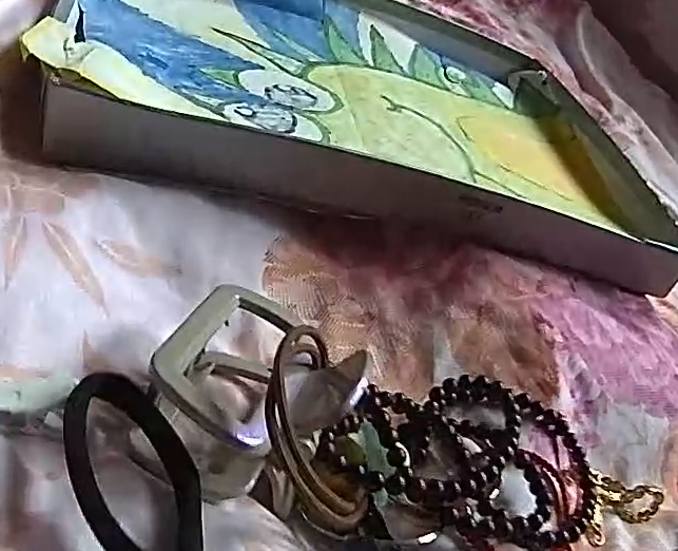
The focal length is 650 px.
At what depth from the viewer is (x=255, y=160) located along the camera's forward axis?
248 mm

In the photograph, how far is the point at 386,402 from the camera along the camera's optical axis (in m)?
0.226

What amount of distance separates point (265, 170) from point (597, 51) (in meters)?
0.968

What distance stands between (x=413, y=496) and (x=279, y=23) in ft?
1.151

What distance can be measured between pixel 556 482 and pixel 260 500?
10.6 centimetres

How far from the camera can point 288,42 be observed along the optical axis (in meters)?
0.410

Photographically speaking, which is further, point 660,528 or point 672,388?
point 672,388

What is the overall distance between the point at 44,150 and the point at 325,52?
0.242m

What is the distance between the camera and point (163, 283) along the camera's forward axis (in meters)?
0.216

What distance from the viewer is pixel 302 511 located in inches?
6.53

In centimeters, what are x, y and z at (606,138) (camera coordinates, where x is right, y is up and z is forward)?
(19.9, 10.3, 43.9)

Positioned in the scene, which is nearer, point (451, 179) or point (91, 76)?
point (91, 76)

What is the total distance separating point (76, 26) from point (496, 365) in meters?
0.266

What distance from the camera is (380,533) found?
0.166 m

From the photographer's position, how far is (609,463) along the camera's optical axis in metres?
0.254

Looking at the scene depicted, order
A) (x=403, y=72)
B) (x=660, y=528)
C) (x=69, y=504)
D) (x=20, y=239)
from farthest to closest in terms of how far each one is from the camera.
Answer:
(x=403, y=72)
(x=660, y=528)
(x=20, y=239)
(x=69, y=504)

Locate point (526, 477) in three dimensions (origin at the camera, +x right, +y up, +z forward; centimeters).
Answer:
(6.4, -6.2, 19.9)

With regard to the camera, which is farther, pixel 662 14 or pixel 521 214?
pixel 662 14

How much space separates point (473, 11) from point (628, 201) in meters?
0.511

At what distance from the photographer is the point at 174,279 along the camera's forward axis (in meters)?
0.220

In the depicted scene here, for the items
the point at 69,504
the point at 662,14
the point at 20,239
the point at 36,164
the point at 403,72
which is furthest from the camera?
the point at 662,14

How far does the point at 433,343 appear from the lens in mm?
261

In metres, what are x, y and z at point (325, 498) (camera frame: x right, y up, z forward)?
(-0.002, -0.057, 0.162)
